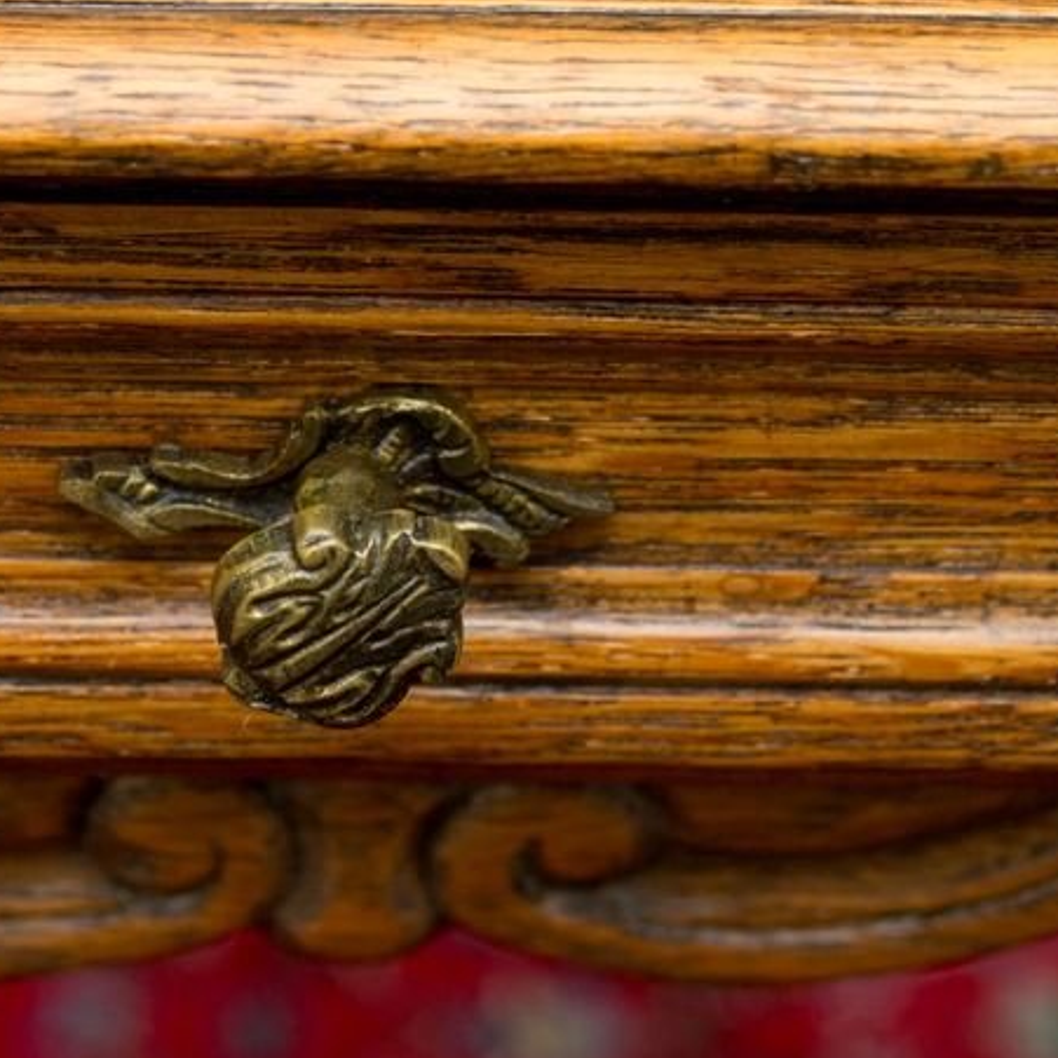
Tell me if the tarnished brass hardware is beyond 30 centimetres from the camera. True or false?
True.
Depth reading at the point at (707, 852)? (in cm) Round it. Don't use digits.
Fifty-five centimetres.
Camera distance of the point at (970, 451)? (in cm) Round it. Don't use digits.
Forty-nine centimetres.
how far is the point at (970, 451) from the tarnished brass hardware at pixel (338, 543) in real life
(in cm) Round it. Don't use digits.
Eight centimetres.
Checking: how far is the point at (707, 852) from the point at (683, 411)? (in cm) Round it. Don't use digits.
Eight centimetres.
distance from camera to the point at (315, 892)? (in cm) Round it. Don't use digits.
Fifty-five centimetres.
